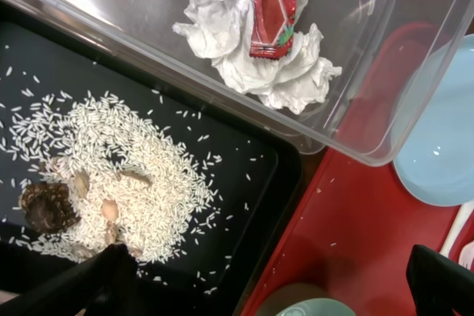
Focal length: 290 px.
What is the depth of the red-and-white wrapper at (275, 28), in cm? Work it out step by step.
Physical span ≈ 2.9 cm
Edges: (254, 27), (292, 30)
Apparent span = √((292 - 254)² + (30 - 27)²) = 38 px
Depth = focal length × physical span / apparent span = 290 × 2.9 / 38 = 22.1 cm
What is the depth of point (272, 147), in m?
0.27
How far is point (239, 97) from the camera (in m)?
0.23
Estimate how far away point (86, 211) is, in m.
0.24
